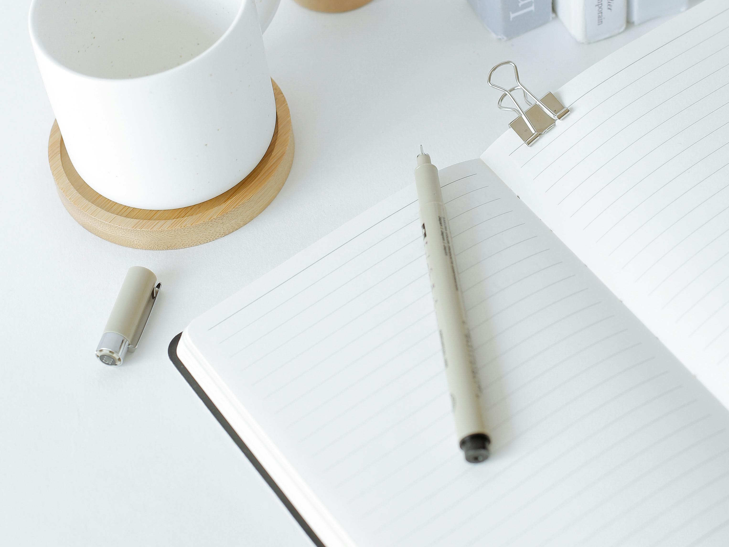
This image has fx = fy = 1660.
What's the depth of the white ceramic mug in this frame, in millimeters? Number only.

645

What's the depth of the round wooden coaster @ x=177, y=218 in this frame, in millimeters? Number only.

613

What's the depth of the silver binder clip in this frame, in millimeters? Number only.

609

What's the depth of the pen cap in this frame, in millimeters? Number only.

594

